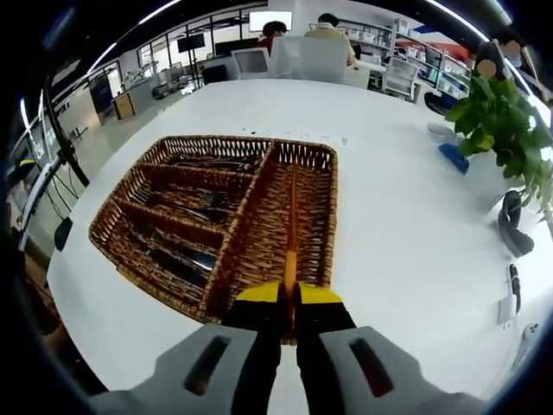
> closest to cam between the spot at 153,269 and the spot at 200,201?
The spot at 153,269.
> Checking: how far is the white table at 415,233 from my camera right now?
22.9 cm.
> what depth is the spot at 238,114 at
45.8 cm.
